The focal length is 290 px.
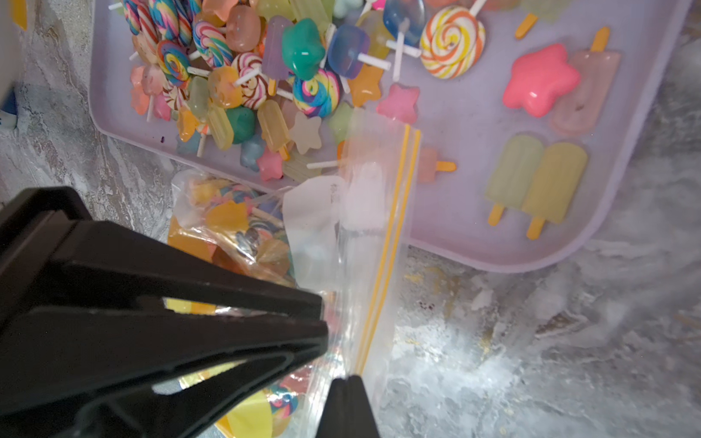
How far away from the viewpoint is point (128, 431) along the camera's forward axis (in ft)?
0.286

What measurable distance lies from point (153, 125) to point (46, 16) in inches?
9.86

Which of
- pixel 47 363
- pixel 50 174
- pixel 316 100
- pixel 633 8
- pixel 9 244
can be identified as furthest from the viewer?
pixel 50 174

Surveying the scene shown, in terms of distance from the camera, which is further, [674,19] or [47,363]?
[674,19]

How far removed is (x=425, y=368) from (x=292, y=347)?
84 mm

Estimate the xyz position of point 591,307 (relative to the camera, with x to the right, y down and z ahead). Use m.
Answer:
(0.096, 0.033, 0.118)

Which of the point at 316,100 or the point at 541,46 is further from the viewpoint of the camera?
the point at 316,100

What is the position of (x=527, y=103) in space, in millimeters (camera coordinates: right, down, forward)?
(67, -41, 114)

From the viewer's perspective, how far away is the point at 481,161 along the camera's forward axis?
0.429ft

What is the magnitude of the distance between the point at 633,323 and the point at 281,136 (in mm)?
179

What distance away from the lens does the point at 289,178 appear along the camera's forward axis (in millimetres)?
177

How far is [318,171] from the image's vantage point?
0.166m

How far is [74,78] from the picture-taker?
0.998 feet

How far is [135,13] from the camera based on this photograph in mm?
198

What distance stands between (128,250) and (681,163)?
0.189m

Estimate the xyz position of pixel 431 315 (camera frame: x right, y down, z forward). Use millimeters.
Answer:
(41, 45, 146)

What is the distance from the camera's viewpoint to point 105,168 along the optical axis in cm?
28.2

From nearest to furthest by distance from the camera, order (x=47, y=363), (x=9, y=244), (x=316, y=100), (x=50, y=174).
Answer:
1. (x=47, y=363)
2. (x=9, y=244)
3. (x=316, y=100)
4. (x=50, y=174)

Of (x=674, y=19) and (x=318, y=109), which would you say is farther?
(x=318, y=109)

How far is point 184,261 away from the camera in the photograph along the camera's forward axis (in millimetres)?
93

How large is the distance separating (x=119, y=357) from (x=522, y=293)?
0.144m

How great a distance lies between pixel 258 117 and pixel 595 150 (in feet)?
0.537

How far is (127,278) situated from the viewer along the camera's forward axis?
0.276ft
